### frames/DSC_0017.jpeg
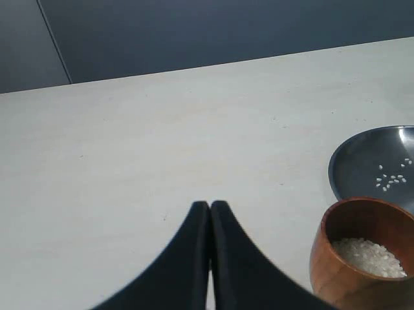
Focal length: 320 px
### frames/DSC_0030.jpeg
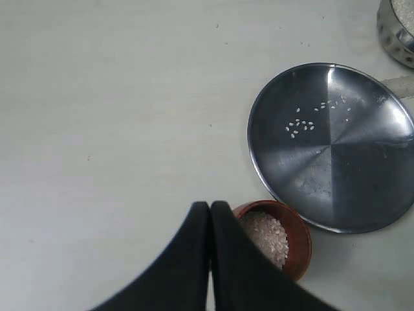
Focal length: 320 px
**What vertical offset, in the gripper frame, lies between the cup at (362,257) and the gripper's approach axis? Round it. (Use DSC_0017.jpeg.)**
down by 0.10 metres

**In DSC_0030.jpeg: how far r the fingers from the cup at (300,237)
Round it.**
0.19 metres

